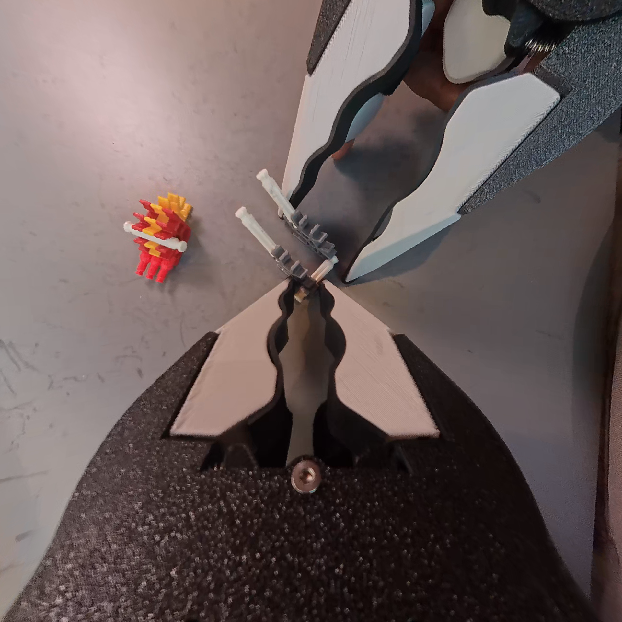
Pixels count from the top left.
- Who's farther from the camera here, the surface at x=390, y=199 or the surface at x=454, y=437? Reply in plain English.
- The surface at x=390, y=199 is deeper.
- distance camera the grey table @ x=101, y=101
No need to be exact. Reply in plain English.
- I'd estimate 166 mm.
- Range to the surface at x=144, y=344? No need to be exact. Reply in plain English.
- The surface at x=144, y=344 sits about 150 mm away.
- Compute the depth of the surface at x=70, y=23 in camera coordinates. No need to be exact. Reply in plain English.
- Depth: 171 mm.
